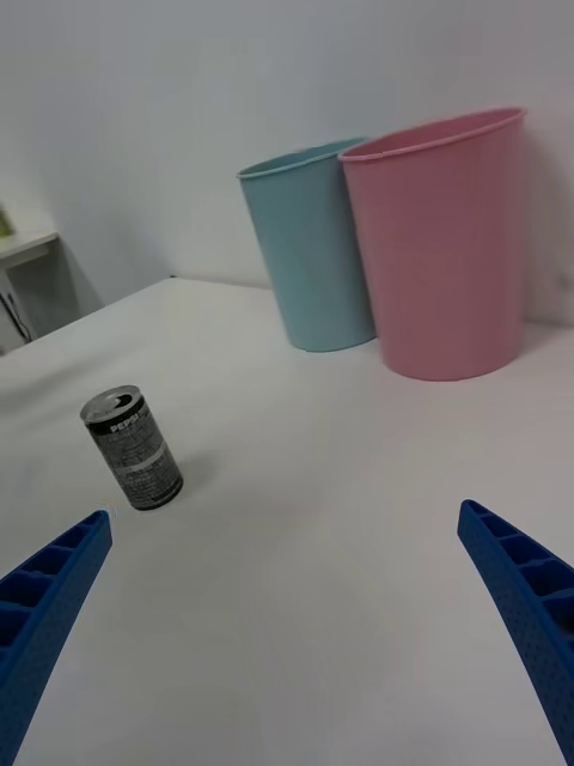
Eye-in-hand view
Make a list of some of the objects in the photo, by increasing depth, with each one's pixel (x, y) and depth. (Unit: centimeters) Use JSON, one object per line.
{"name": "pink trash bin", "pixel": [437, 207], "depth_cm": 39.3}
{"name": "light blue trash bin", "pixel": [298, 204], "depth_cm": 50.5}

